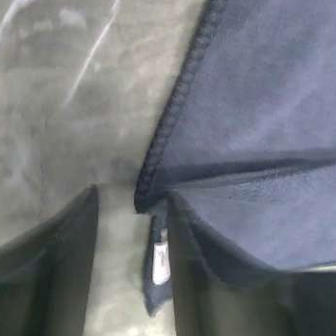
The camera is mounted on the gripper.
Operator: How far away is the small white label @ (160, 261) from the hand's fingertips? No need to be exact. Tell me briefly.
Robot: About 49 mm from the small white label @ (160, 261).
